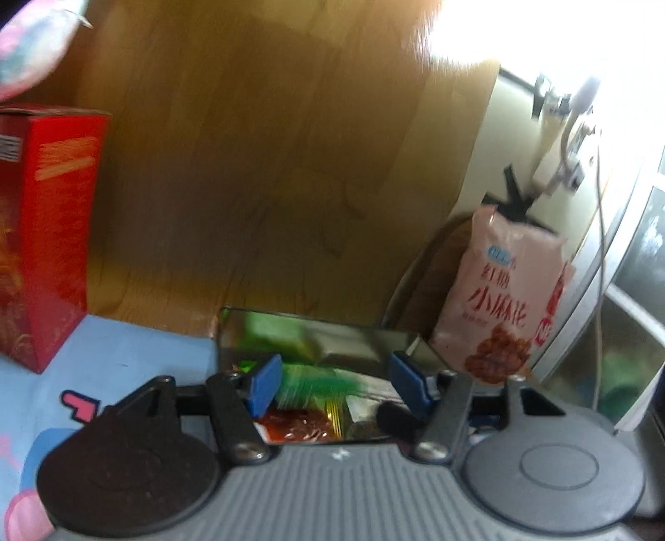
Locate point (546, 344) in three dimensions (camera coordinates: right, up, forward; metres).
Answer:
(0.461, -0.130, 0.574)

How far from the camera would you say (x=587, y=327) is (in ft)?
1.665

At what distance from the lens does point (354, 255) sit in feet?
1.123

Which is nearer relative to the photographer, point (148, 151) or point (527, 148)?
point (148, 151)

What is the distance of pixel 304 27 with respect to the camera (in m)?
0.200

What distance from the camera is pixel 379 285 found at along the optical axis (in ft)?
1.255

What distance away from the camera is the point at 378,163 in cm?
28.2

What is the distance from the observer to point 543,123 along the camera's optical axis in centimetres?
33.2

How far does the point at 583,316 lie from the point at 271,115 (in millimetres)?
678

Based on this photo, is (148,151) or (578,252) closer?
(148,151)

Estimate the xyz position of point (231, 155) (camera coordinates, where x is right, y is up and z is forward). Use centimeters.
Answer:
(-9.6, 11.7, 24.6)

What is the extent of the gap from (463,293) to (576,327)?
1.332ft

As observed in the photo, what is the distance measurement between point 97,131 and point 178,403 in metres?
0.222

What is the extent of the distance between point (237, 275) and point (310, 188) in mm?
119

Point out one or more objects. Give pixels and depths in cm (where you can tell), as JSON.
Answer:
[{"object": "red box", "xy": [45, 233]}, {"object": "red packet", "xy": [299, 428]}, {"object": "blurred green packet", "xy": [320, 383]}, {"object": "wooden panel", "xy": [249, 166], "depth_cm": 25.7}, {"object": "blue cartoon-print cloth", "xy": [137, 353], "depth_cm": 23.5}, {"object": "shiny metal tin", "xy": [332, 322]}]

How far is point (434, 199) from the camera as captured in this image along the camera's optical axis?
0.317 m

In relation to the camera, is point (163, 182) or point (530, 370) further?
point (530, 370)

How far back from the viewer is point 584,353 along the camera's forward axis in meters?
0.506
